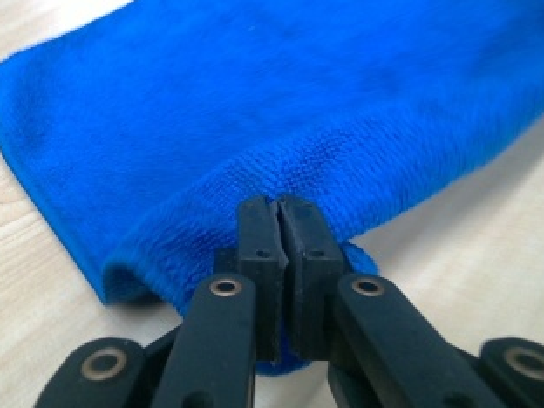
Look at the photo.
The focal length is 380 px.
[request] how far away is the cloth located at (232,108) from the camera in this shot
(in cm) Round it.
[reply] ~18 centimeters
[request] what is distance between the cloth located at (232,108) and the surface at (440,236)
(in cm) Round it.
[reply] ~11 centimeters
[request] Is it the surface at (440,236) or the surface at (28,340) that's farther from the camera?
[reply] The surface at (440,236)
[request] How far away does the surface at (192,220) sit from the point where this was shot? (in cm) Round it.
[reply] ~10 centimeters
[request] Looking at this photo, what's the depth of the surface at (203,210)? (in cm) Round it.
[reply] ~10 centimeters
[request] Distance from the surface at (342,183) to the surface at (203,210)? (in cm) Round it.
[reply] ~4 centimeters
[request] How far back from the lens is the surface at (342,183)? (in cm) Round it.
[reply] ~11 centimeters
